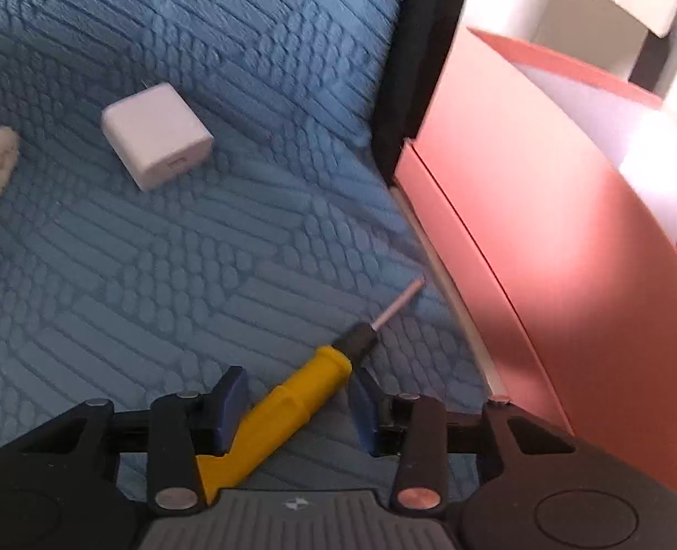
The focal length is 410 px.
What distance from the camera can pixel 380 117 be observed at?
261mm

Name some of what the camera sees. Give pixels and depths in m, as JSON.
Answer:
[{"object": "pink box", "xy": [545, 265], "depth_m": 0.169}, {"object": "yellow-handled screwdriver", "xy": [277, 413], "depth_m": 0.136}, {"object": "blue textured cover", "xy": [135, 292], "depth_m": 0.175}]

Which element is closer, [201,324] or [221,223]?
[201,324]

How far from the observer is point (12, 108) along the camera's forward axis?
0.591ft

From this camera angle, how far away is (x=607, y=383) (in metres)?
0.140

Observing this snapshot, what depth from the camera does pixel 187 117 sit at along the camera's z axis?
21.4 centimetres

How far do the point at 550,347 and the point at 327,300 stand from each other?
0.110 meters

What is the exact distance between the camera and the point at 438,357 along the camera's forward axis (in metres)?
0.195

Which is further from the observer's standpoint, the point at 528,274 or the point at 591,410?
the point at 528,274

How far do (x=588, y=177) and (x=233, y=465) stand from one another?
170 mm

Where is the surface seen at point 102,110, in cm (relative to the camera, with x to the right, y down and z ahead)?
(-14.5, -10.5, 21.2)

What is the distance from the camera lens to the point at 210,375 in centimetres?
16.2

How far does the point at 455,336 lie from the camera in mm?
205

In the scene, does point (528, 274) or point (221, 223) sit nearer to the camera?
point (528, 274)

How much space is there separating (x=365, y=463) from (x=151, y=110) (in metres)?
0.215

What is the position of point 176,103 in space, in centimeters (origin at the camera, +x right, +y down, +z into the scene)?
(-9.3, -10.2, 21.4)

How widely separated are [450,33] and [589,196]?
0.414ft

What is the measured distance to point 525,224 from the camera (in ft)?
0.581
